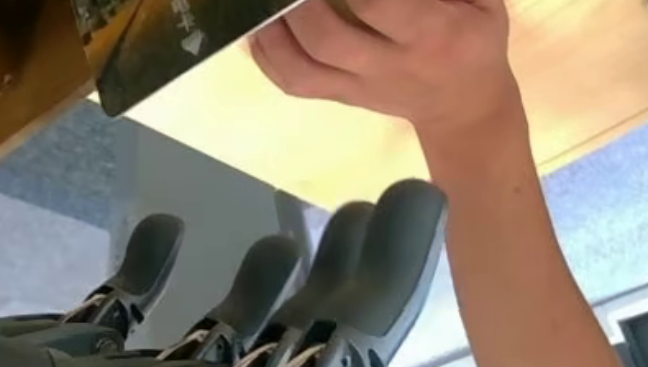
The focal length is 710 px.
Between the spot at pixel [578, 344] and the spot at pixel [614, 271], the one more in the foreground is the spot at pixel [578, 344].
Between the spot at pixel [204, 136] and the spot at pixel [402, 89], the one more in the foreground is the spot at pixel [402, 89].
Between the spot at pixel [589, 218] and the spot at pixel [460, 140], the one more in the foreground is the spot at pixel [460, 140].
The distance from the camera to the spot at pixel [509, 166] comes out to 38.1 cm.
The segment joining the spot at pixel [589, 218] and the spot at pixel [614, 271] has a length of 35.1 cm.
